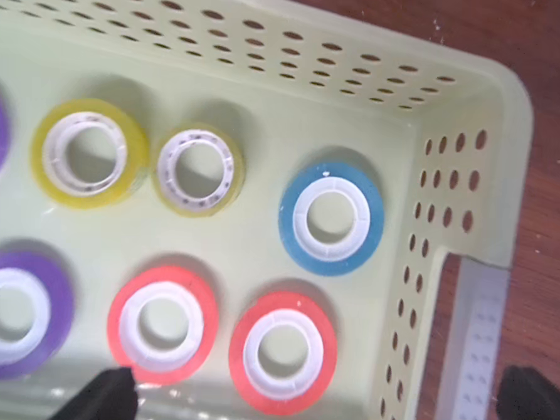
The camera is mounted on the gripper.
Measure the width of the yellow roll at (x=74, y=117) from the image. In meters, please. Number only.
=> 0.054
For my lab report, what is the width of the blue-tinted tape roll at (x=321, y=258) in meters? Number only.
=> 0.056
